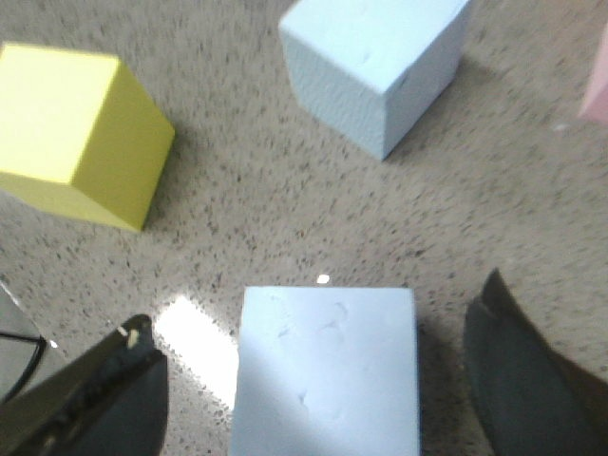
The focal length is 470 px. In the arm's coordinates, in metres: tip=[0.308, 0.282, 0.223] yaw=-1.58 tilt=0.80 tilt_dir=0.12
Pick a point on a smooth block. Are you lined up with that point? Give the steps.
Smooth block: pixel (328, 371)
Going straight down, the gripper lands at: (328, 365)
Offset right in the image ≈ 0.000 m
Offset up in the image ≈ -0.002 m
Image right, in the arm's axes = (cos(yaw), sin(yaw)) = (cos(-1.58), sin(-1.58)) = (-0.009, -1.000)
Image up, in the arm's axes = (-sin(yaw), cos(yaw)) = (1.000, -0.009)
Move = offset right * image right + offset up * image up = 0.000 * (-0.009, -1.000) + (-0.002) * (1.000, -0.009) = (-0.002, 0.000) m
Target = tip + move = (0.308, 0.282) + (-0.002, 0.000) = (0.306, 0.282) m
Length of the move = sqrt((-0.002)^2 + 0.000^2) = 0.002 m
Lined up (within 0.02 m)? 0.002 < 0.02, so yes
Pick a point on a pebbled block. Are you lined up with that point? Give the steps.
Pebbled block: pixel (375, 62)
Going straight down, the gripper lands at: (328, 365)
Offset right in the image ≈ 0.024 m
Offset up in the image ≈ 0.115 m
Image right, in the arm's axes = (cos(yaw), sin(yaw)) = (cos(-1.58), sin(-1.58)) = (-0.009, -1.000)
Image up, in the arm's axes = (-sin(yaw), cos(yaw)) = (1.000, -0.009)
Move = offset right * image right + offset up * image up = 0.024 * (-0.009, -1.000) + 0.115 * (1.000, -0.009) = (0.115, -0.025) m
Target = tip + move = (0.308, 0.282) + (0.115, -0.025) = (0.423, 0.257) m
Length of the move = sqrt(0.115^2 + (-0.025)^2) = 0.118 m
Lined up (within 0.02 m)? 0.118 >= 0.02, so no
